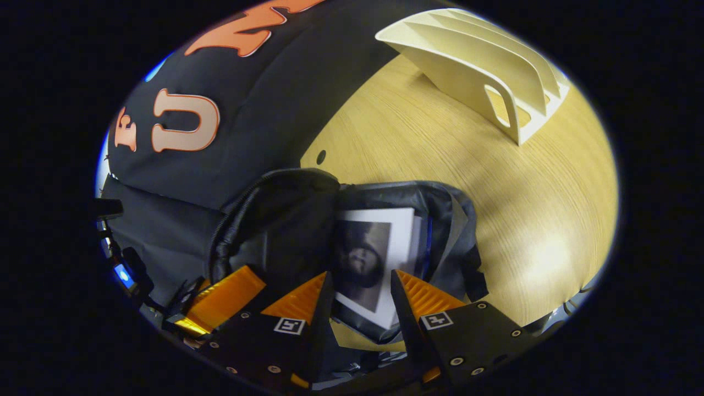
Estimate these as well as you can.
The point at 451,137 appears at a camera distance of 0.249 metres.
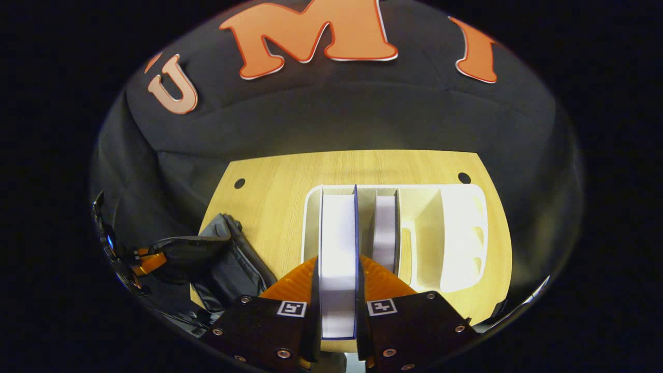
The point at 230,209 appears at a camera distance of 0.573 metres.
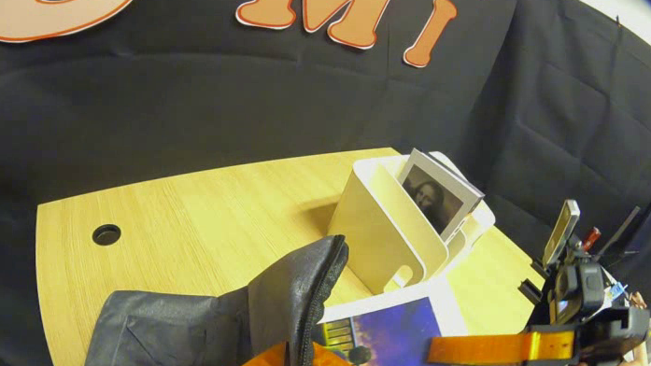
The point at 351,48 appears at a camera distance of 0.659 metres.
